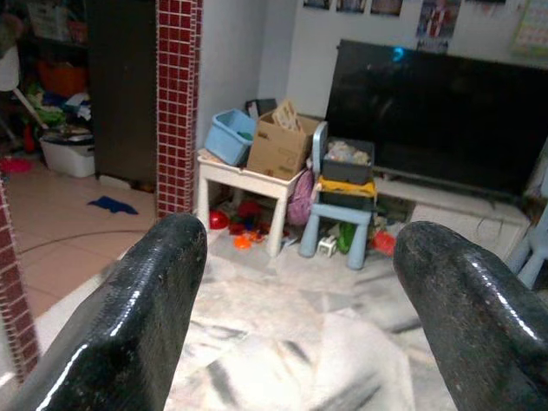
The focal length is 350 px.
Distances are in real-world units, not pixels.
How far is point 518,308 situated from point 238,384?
1.149 meters

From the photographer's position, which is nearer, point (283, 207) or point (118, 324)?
point (118, 324)

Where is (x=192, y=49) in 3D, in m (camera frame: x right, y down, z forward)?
(-0.333, -0.629, 1.414)

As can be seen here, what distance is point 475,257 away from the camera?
7.3 cm

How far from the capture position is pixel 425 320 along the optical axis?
88 mm

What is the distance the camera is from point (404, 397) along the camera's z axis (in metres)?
1.119

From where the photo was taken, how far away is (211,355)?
113.8 centimetres

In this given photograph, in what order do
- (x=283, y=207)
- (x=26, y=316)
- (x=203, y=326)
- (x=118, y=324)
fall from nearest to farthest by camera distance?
(x=118, y=324)
(x=26, y=316)
(x=203, y=326)
(x=283, y=207)

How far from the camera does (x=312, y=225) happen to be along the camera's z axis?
1681 millimetres

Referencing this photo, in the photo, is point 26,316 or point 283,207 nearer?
point 26,316

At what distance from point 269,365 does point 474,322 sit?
3.901 ft

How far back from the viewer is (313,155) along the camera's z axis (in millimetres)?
1571

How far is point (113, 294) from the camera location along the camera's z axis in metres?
0.063

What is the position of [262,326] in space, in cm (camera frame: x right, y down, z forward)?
(-4.5, 44.1, 128.6)

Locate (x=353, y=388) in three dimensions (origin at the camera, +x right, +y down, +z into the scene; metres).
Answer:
(0.252, 0.585, 1.120)

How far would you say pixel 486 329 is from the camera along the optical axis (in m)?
0.064

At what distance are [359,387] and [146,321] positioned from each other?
4.072ft

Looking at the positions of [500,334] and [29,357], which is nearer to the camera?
[500,334]

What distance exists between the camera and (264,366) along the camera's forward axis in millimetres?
1140

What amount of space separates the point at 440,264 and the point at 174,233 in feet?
0.202

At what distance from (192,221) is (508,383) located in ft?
0.247

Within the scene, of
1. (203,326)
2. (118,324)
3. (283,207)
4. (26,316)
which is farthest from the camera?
(283,207)

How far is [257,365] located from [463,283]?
1183 mm
